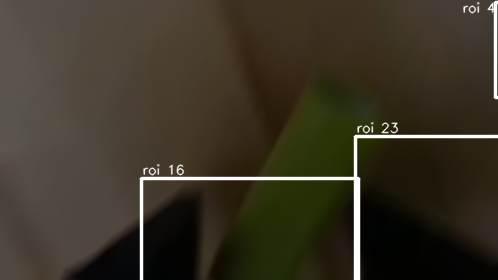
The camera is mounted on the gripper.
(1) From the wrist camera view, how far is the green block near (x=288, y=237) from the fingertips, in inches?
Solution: 0.7
